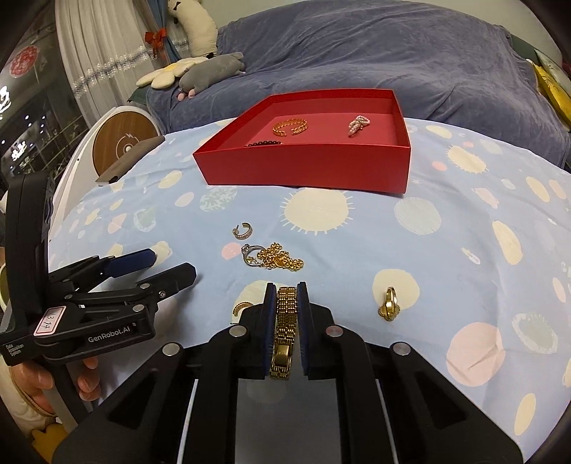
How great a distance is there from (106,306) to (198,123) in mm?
1136

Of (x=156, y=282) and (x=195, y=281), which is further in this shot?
(x=195, y=281)

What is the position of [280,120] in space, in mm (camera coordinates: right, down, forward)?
(-10, -213, 386)

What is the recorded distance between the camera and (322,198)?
0.693ft

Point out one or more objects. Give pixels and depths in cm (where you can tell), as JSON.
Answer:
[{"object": "grey plush", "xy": [211, 71], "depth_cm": 96.8}, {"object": "gold watch", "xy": [286, 321], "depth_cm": 12.3}, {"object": "gold cuff bracelet", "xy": [290, 126]}, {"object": "silver ring", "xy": [251, 253]}]

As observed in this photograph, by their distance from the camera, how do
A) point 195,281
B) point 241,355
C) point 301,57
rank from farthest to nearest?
point 301,57, point 195,281, point 241,355

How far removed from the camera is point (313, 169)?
0.673 feet

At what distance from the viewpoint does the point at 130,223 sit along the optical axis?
0.872ft

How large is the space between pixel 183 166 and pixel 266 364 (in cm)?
35.8

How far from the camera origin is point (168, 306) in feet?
0.528

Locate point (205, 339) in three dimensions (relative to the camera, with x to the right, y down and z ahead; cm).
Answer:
(-5.8, 7.8, 13.7)

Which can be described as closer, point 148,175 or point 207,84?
point 148,175

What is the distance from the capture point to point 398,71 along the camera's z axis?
0.608 meters

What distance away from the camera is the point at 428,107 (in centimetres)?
55.2

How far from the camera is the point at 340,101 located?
0.342 m

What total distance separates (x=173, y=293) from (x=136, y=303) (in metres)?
0.036

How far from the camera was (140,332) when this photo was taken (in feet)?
0.300

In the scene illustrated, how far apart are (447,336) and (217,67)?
144.7 centimetres
